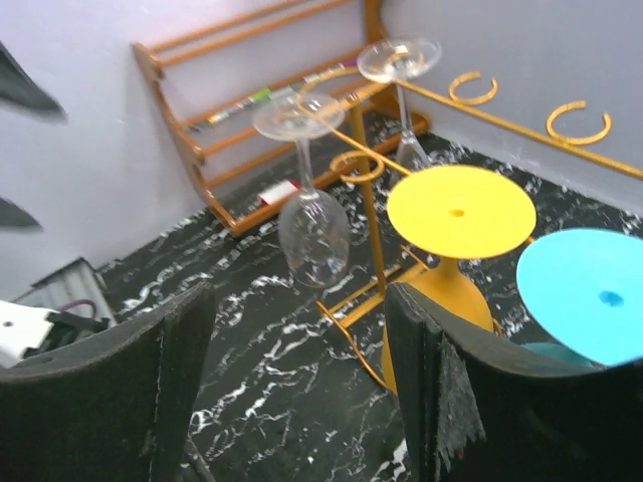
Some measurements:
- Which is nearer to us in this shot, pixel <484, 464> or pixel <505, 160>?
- Pixel <484, 464>.
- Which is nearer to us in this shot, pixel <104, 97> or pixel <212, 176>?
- Pixel <104, 97>.
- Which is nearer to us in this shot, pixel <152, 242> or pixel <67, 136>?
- Pixel <67, 136>.
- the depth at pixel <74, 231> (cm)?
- 71.1 cm.
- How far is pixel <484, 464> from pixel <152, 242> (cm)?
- 76.5 cm.
